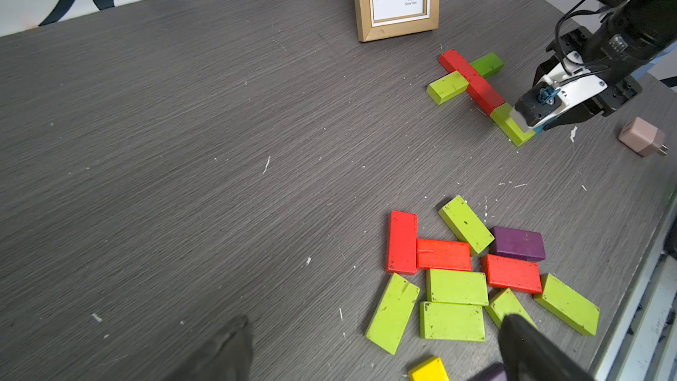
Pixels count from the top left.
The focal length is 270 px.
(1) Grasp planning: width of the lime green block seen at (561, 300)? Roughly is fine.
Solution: 32 millimetres
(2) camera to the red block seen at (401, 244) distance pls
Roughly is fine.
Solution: 282 millimetres
